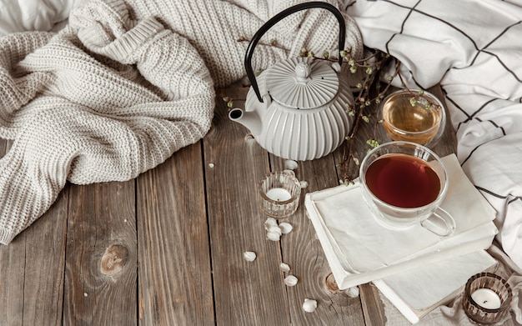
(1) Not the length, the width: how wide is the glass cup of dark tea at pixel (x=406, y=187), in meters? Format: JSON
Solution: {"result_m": 0.113}
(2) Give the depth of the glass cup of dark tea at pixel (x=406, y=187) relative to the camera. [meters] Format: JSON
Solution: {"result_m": 1.140}
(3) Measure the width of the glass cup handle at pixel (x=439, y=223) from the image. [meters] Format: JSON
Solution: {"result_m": 0.041}
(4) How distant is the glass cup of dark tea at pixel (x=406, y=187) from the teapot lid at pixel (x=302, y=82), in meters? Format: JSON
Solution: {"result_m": 0.199}
